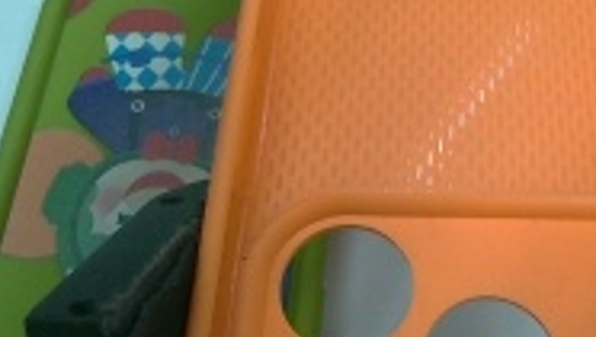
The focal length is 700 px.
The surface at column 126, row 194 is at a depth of 168 millimetres.
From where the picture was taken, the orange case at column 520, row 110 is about 86 millimetres away.
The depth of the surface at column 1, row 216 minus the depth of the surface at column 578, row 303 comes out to 94 millimetres.
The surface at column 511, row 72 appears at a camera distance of 88 millimetres.
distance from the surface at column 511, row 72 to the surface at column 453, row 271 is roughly 28 millimetres
